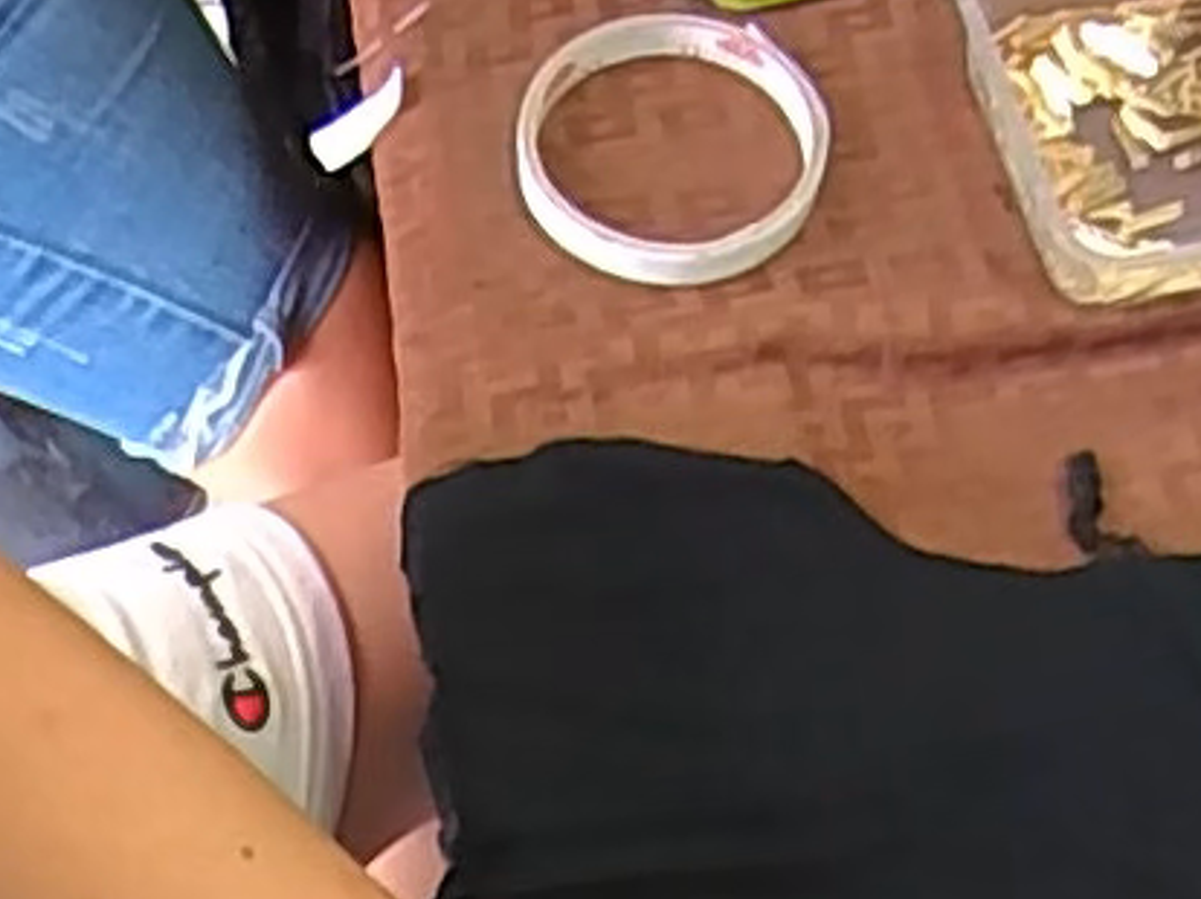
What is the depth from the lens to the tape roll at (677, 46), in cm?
47.7
